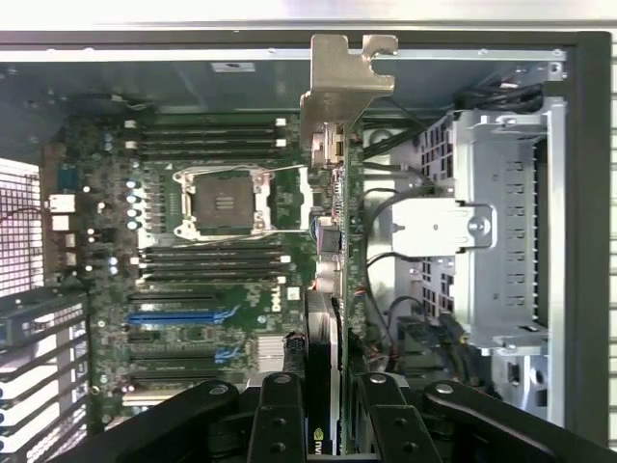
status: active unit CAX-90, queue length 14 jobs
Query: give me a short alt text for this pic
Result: a black gripper holds an expansion card over the inside of an open desktop computer.
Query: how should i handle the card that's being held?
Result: hold it by the edges and avoid static
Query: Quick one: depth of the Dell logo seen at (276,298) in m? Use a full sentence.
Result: The distance between the lens and the Dell logo seen at (276,298) is 0.393 m.
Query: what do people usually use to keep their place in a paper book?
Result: a bookmark
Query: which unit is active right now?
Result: CAX-90
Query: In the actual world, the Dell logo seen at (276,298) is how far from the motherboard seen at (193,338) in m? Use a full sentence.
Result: The Dell logo seen at (276,298) and the motherboard seen at (193,338) sit about 0.095 m from each other.
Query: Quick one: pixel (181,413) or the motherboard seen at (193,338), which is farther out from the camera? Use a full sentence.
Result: In terms of distance to the camera, between the motherboard seen at (193,338) and pixel (181,413) the larger belongs to the motherboard seen at (193,338).
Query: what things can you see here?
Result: an open computer case with a green circuit board, a metal bracketed card in a black gripper, slots, cables and a metal drive cage.
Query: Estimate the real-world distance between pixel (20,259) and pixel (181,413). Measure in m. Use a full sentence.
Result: As the crow flies, pixel (20,259) to pixel (181,413) is 0.320 m.
